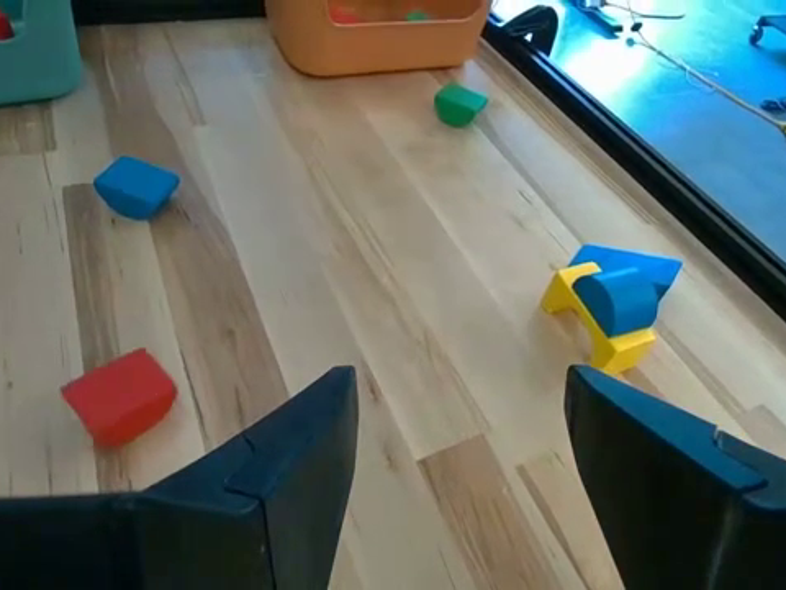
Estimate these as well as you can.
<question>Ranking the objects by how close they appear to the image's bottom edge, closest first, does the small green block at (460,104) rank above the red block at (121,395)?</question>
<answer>no</answer>
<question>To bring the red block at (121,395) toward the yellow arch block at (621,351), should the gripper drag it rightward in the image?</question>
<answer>yes</answer>
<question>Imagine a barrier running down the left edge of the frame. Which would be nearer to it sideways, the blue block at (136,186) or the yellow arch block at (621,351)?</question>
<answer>the blue block</answer>
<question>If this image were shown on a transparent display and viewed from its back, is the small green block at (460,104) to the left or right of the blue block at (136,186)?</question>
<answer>left</answer>
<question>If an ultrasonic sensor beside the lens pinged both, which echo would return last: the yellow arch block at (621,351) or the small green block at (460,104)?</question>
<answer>the small green block</answer>
